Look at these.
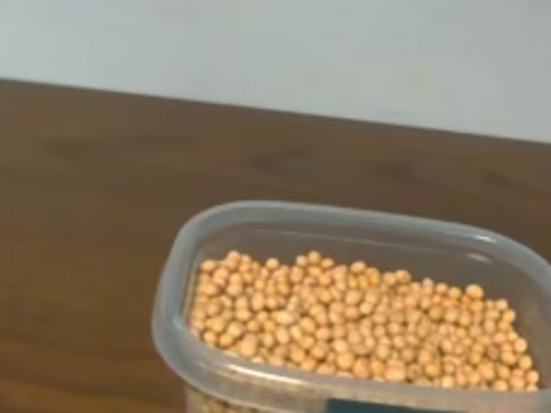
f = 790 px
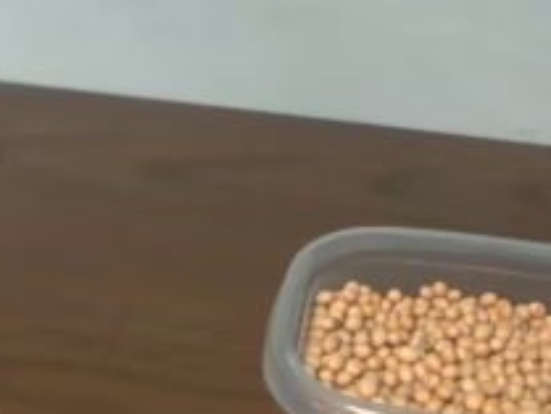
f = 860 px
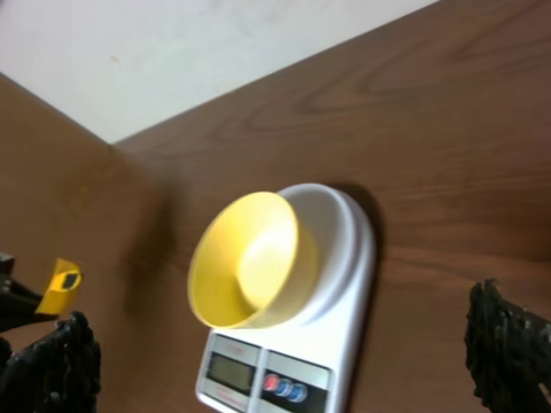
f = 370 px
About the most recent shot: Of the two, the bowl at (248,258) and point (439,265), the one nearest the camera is point (439,265).
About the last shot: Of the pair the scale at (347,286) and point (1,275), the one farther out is point (1,275).
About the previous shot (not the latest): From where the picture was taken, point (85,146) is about 56.5 cm away.
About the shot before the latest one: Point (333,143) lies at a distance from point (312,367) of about 32.0 cm.
